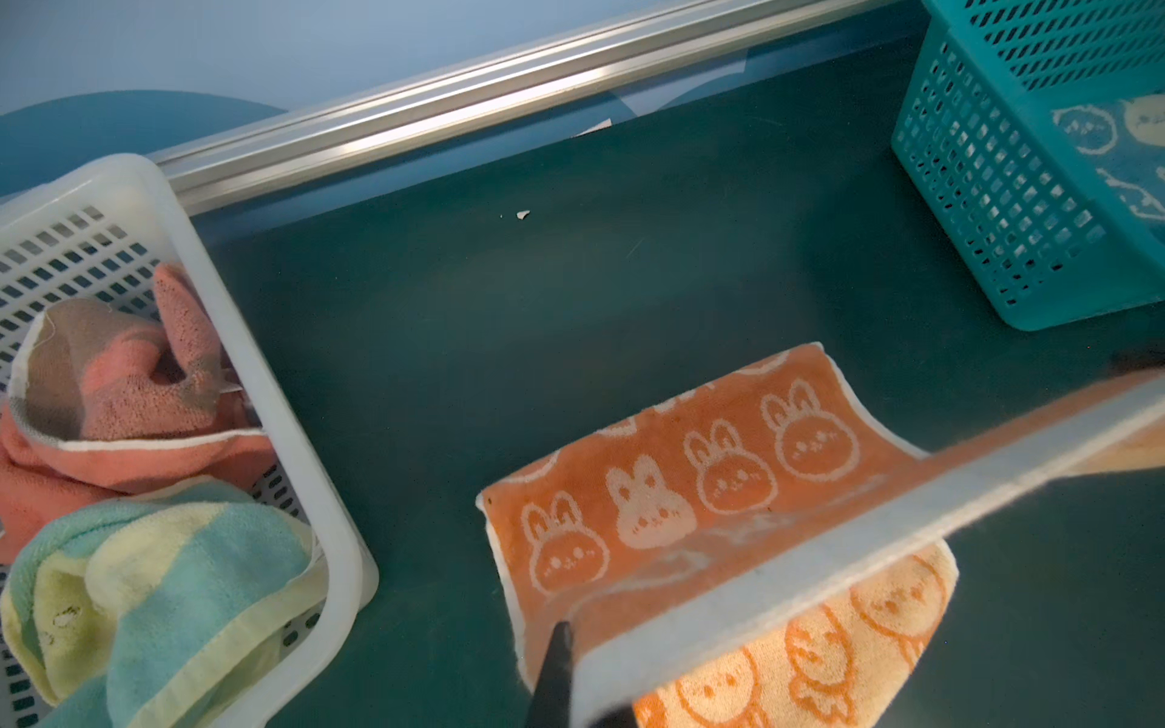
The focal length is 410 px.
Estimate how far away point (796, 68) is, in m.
0.39
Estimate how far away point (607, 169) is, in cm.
36.6
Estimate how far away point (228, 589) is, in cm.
19.3
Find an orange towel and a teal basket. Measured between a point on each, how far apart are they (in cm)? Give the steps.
Orange towel: pixel (718, 478), depth ≈ 27.1 cm
Teal basket: pixel (1037, 256), depth ≈ 25.1 cm
Gap in the image plane ≈ 23.3 cm
Depth gap = 27.1 - 25.1 = 2.0 cm
Total distance = sqrt(gap in the image plane^2 + depth gap^2) = sqrt(23.3^2 + 2.0^2) = 23.4 cm
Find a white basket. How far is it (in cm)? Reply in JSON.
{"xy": [139, 233], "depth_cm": 26.9}
